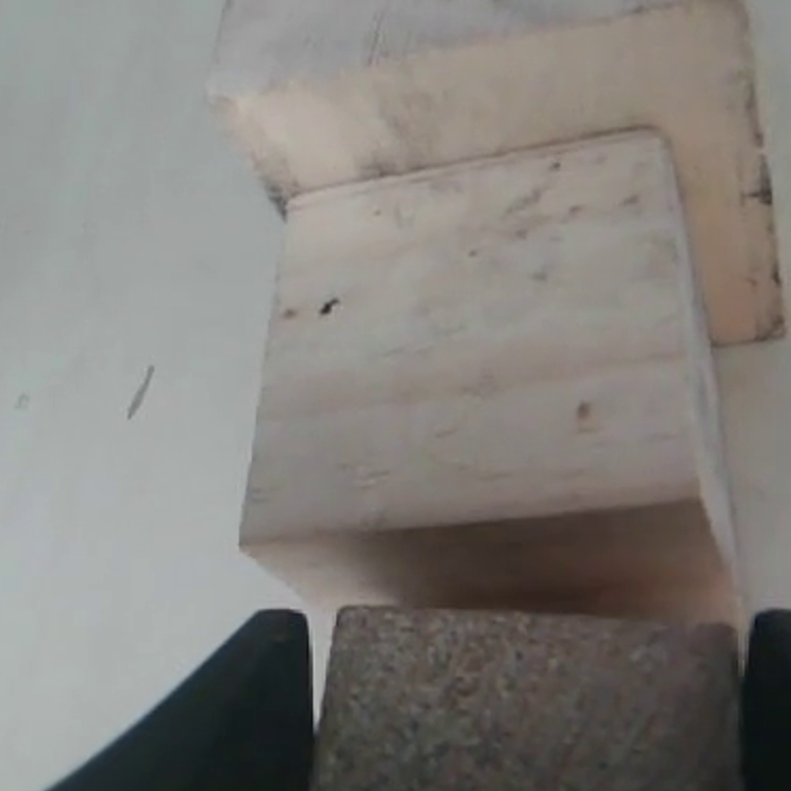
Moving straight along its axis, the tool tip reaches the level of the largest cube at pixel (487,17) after 4 cm.
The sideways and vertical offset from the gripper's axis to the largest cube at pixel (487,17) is 1 cm to the left and 7 cm up.
